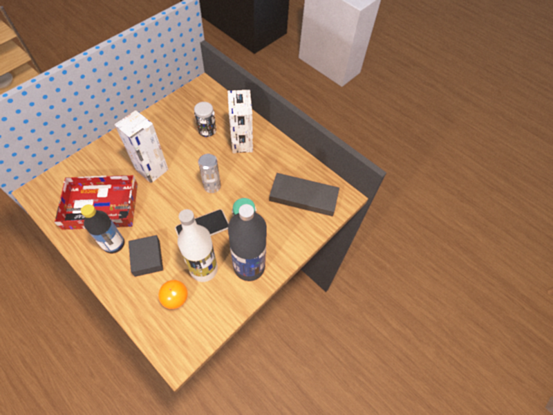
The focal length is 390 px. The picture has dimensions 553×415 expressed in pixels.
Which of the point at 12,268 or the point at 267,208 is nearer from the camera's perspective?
the point at 267,208

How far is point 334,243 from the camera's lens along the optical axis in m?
1.553

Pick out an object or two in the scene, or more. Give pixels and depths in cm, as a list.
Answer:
- box (145, 256): 102.9 cm
- can (209, 173): 108.7 cm
- bottle (102, 229): 95.9 cm

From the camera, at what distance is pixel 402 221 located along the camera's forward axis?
220.9 centimetres

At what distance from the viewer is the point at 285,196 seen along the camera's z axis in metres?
1.150

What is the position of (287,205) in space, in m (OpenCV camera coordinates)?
(0.034, -0.005, 1.169)

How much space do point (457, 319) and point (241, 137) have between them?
58.12 inches

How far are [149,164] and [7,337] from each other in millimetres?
1336

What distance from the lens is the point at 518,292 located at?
202.5 cm

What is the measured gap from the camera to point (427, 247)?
84.06 inches

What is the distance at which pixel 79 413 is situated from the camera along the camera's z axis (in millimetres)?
1672

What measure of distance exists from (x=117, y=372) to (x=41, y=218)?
3.159ft

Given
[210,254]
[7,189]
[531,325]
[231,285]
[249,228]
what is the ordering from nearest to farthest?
[249,228], [210,254], [231,285], [7,189], [531,325]

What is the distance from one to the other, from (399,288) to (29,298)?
1854mm

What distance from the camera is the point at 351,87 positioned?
273.2 centimetres

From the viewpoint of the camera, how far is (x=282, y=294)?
1.968 meters

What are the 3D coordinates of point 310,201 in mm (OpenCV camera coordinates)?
(101, -17, 1144)

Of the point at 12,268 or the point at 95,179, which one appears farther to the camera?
the point at 12,268
